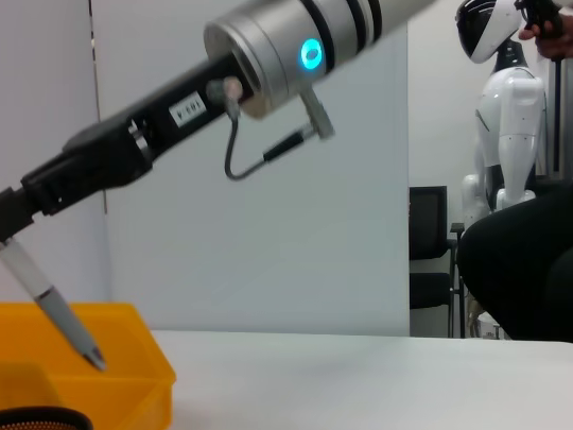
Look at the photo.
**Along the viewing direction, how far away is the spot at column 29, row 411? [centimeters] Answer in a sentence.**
Along the camera's viewing axis, the spot at column 29, row 411 is 36 cm out.

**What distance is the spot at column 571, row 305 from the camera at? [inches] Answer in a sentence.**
From the lens, the spot at column 571, row 305 is about 41 in away.

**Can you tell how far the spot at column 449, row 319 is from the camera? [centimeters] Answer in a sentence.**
The depth of the spot at column 449, row 319 is 268 cm.

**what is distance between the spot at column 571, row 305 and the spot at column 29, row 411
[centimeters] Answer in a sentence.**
The 3D distance between the spot at column 571, row 305 and the spot at column 29, row 411 comes to 91 cm.

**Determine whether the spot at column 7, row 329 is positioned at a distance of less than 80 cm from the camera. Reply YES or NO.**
YES

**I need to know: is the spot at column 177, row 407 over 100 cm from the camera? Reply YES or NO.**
NO

